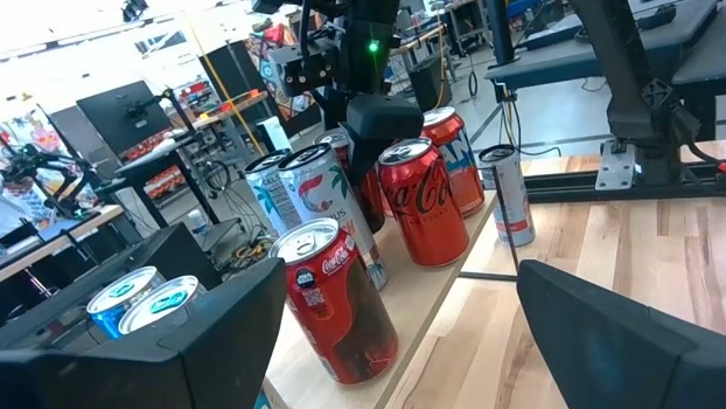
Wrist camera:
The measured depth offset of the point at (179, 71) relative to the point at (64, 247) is 106.6 in.
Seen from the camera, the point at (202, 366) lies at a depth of 2.5 in.
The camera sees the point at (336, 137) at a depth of 16.2 in.
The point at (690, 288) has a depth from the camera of 16.5 in.
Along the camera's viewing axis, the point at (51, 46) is 162.9 in out.
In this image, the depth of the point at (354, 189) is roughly 15.8 in.
